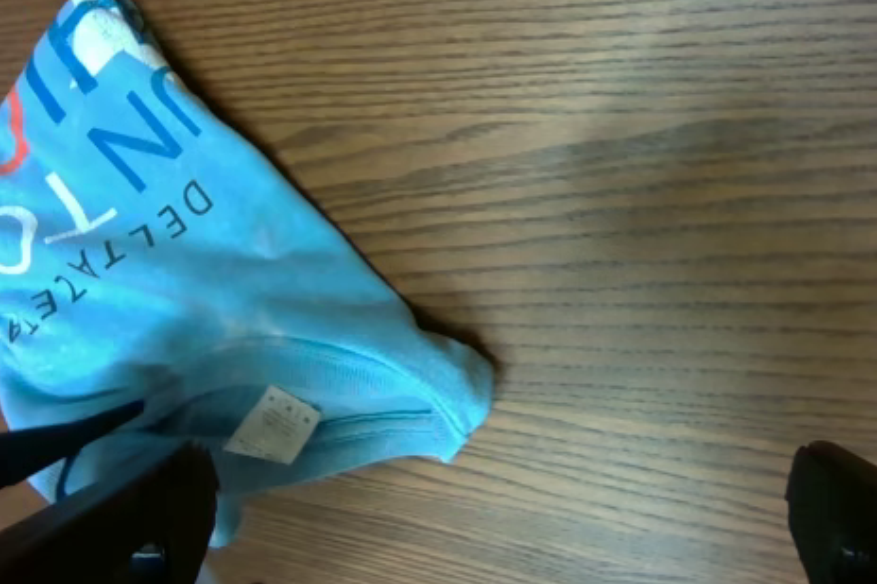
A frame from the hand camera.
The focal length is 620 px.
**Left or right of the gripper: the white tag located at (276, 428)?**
left

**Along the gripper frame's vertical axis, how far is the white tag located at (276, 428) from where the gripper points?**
Down by 116 millimeters.

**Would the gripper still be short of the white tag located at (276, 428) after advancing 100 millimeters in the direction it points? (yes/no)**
Yes.

